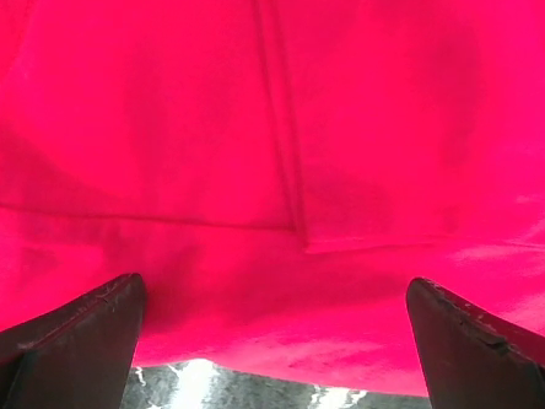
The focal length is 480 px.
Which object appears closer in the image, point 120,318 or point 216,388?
point 120,318

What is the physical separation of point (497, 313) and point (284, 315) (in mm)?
81

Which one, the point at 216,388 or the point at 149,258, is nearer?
the point at 149,258

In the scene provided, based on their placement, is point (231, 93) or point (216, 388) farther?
point (216, 388)

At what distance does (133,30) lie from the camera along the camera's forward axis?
0.417ft

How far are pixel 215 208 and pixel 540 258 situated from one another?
0.365 feet

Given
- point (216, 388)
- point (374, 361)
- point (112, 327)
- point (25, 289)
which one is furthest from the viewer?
point (216, 388)

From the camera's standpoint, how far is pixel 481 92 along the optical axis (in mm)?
136

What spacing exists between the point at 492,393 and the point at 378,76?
8.7 centimetres

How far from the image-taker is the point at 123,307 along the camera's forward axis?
13.1cm

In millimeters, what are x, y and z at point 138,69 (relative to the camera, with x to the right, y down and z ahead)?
(-36, -36, 131)

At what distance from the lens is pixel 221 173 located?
146 mm

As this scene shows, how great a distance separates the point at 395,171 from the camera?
0.14 meters

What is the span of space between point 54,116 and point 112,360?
67 millimetres

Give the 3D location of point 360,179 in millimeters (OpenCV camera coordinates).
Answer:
(27, -7, 145)

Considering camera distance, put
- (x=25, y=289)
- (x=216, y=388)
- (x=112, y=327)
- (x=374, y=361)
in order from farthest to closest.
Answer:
(x=216, y=388)
(x=374, y=361)
(x=25, y=289)
(x=112, y=327)

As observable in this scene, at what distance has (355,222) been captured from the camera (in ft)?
0.48

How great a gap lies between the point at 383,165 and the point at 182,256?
6.8 centimetres

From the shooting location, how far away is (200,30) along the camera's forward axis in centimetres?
13.0

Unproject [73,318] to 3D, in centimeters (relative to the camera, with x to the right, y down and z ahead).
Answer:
(-4.4, 2.5, 10.4)

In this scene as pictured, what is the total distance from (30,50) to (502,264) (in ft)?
0.51

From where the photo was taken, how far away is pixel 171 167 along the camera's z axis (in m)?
0.14

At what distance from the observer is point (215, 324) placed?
151 millimetres
